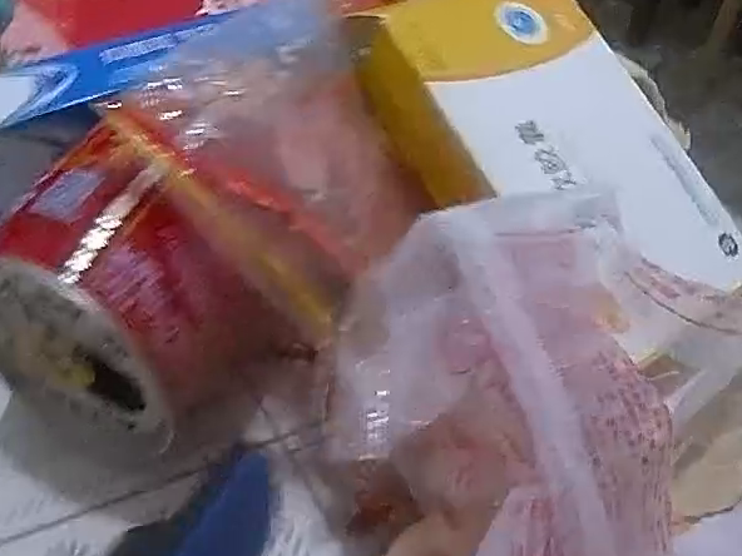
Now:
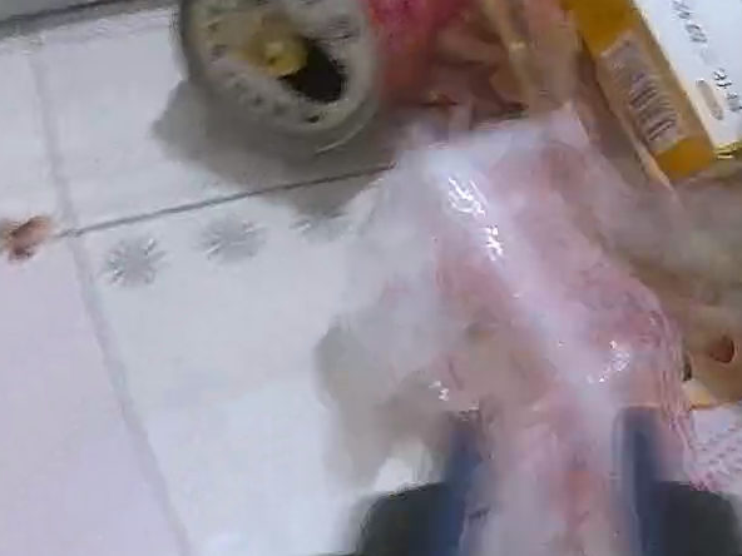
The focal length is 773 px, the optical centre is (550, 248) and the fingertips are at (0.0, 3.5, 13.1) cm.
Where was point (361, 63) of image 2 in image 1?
[143, 376]
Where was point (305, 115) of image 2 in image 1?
[122, 422]
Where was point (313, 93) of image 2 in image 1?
[120, 400]
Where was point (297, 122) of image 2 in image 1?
[118, 427]
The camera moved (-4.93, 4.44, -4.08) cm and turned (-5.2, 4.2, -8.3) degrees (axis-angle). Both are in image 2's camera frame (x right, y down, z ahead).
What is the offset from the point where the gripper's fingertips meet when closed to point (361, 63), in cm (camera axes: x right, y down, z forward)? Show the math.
Same point in image 1: (143, 376)
Lens distortion: too large to triangulate
Depth by eye ≈ 17.4 cm
Right of the camera ≈ -4.4 cm
Down from the camera ≈ -4.4 cm
Offset = (right, down, depth) - fingertips = (-4.4, -4.4, 17.4) - (0.0, 3.5, 13.1) = (-4.4, -7.9, 4.3) cm
Would the fingertips close on that exact spot? no
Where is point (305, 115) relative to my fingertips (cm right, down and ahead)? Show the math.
Same point in image 1: (122, 422)
Lens distortion: too large to triangulate
Depth by eye ≈ 18.8 cm
Right of the camera ≈ -6.3 cm
Down from the camera ≈ -3.4 cm
Offset = (right, down, depth) - fingertips = (-6.3, -3.4, 18.8) - (0.0, 3.5, 13.1) = (-6.3, -6.9, 5.7) cm
Would the fingertips close on that exact spot? no
